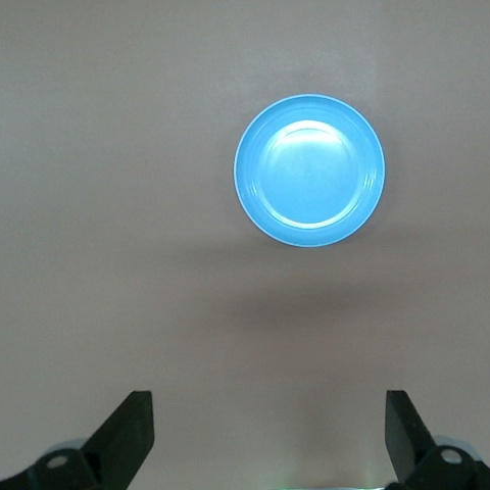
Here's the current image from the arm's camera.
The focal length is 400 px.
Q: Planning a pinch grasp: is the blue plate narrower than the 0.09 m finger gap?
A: no
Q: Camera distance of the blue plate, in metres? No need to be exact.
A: 0.53 m
